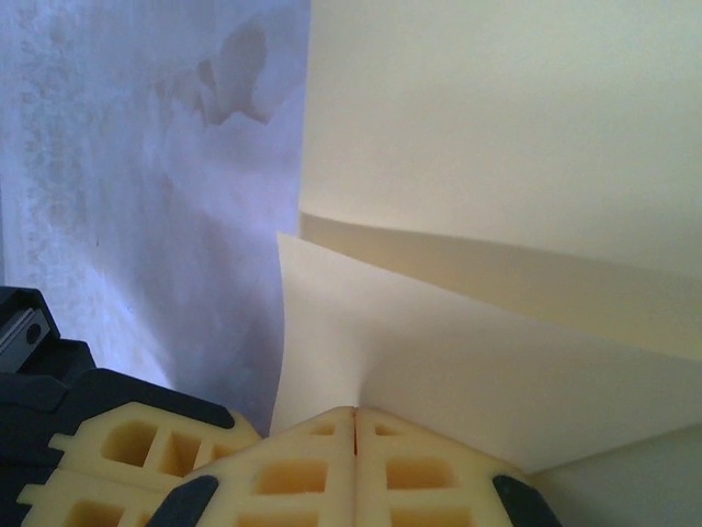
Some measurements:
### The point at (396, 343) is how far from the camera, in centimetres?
Approximately 9.0 cm.

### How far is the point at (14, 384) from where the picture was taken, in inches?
Approximately 3.8 in.

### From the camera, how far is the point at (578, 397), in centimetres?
Approximately 6.5 cm.

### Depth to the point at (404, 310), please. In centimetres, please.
Approximately 8.8 cm.

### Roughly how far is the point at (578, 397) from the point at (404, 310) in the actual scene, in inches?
Approximately 1.4 in.

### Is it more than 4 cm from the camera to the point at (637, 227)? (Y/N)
Y.

